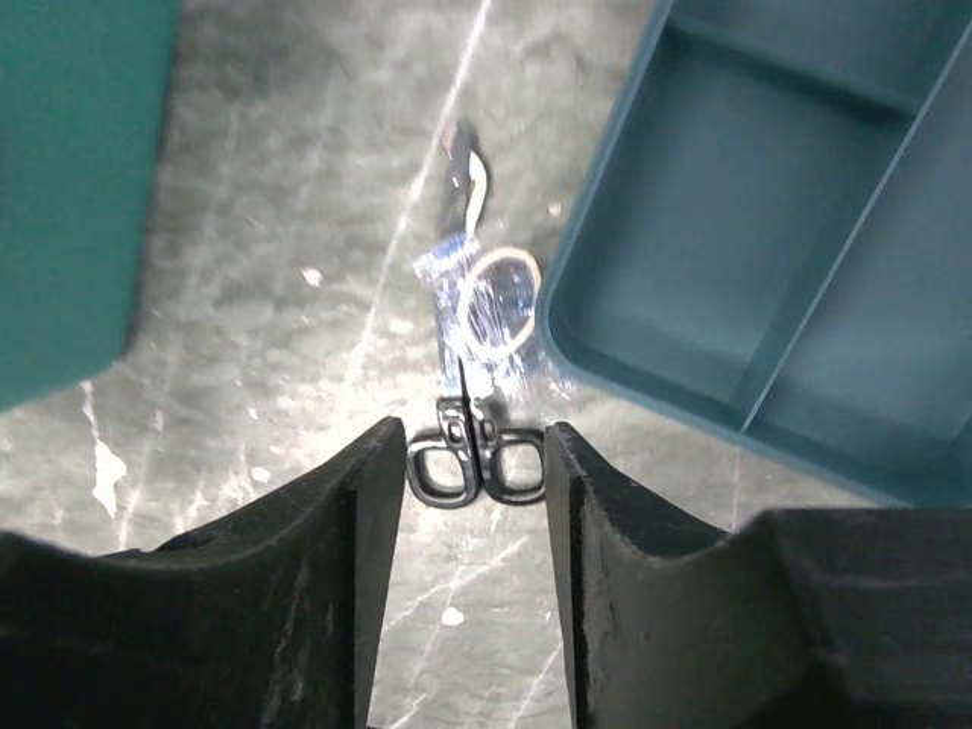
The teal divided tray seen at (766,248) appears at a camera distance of 20 cm.
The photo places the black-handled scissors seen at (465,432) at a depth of 24 cm.
